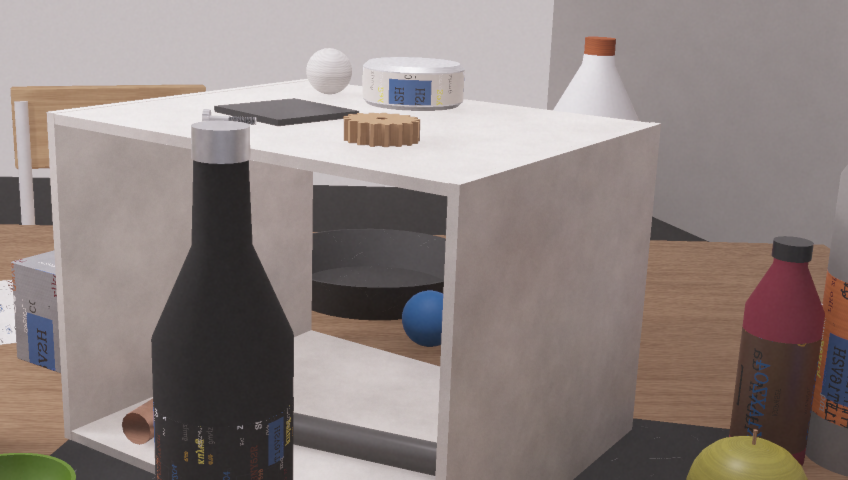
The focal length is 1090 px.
Query: Depth order question: does the spot at (x=270, y=317) come after the bottle near (x=780, y=351) going away from the camera?
Result: No
Query: I'm wondering how far the ball near (x=424, y=318) is from the bottle near (x=780, y=351).
Result: 0.360m
Query: Where along the depth axis is the ball near (x=424, y=318), counting from the camera?
Result: 1.072m
